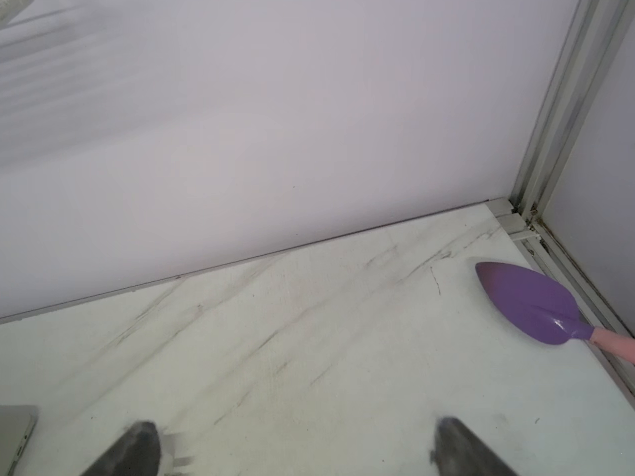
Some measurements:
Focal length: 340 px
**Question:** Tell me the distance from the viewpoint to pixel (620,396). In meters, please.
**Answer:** 0.312 m, roughly.

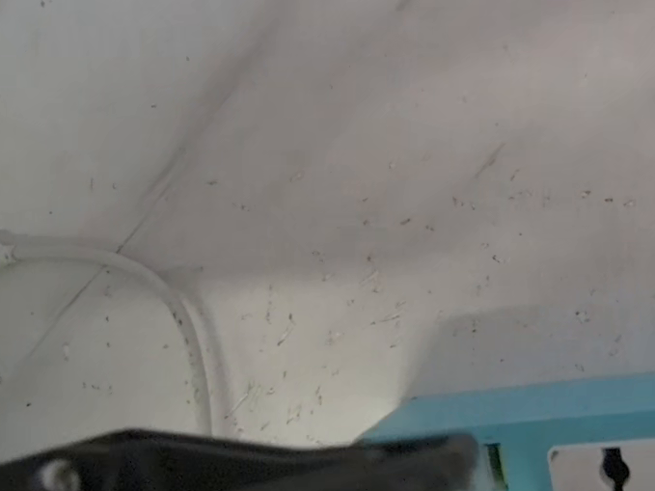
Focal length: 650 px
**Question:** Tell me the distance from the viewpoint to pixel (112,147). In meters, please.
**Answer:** 0.274 m, roughly.

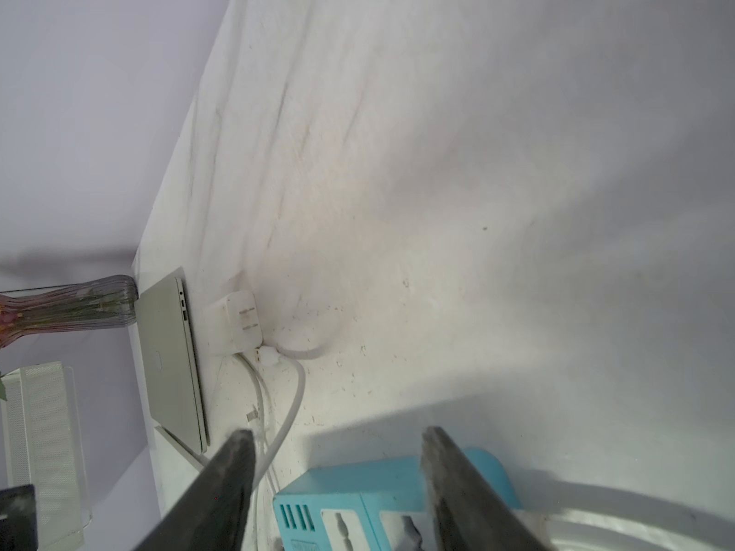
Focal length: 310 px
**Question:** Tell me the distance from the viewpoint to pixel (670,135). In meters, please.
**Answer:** 0.094 m, roughly.

